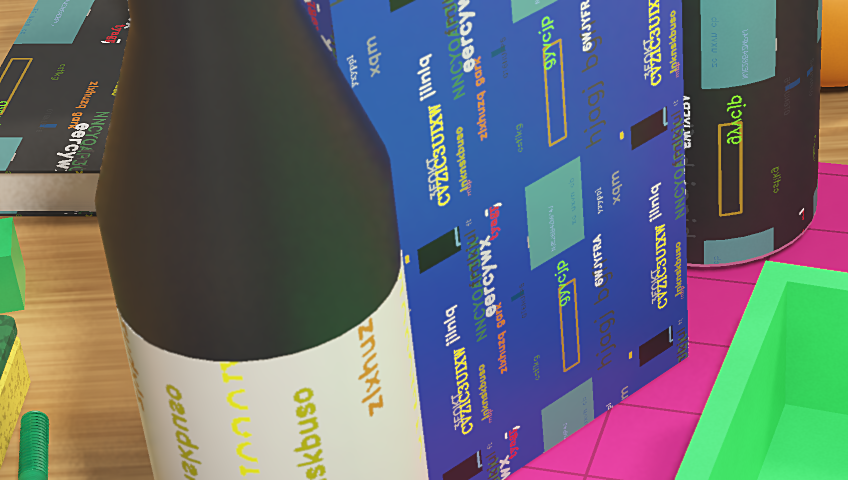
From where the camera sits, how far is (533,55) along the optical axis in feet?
1.588

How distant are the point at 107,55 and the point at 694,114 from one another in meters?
0.228

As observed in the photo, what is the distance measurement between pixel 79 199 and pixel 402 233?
21.0 cm

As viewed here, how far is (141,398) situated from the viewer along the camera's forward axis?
434mm

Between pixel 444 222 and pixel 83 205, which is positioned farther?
pixel 83 205

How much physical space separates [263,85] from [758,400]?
0.185 m

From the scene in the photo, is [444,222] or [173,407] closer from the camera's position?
[173,407]

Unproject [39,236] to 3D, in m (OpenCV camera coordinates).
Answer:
(-0.121, -0.001, 0.656)

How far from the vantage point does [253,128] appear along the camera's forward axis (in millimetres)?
389

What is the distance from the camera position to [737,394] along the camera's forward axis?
0.496m

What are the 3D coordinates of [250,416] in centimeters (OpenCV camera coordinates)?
(-3.5, 3.5, 41.7)

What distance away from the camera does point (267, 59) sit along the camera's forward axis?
0.387 m

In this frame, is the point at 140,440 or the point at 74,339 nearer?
the point at 140,440

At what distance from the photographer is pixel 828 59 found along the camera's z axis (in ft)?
2.153

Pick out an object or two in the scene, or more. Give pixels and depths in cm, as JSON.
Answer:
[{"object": "bolt", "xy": [34, 446], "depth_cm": 55.8}]

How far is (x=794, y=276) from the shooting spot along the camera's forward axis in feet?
1.744

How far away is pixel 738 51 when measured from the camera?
563mm
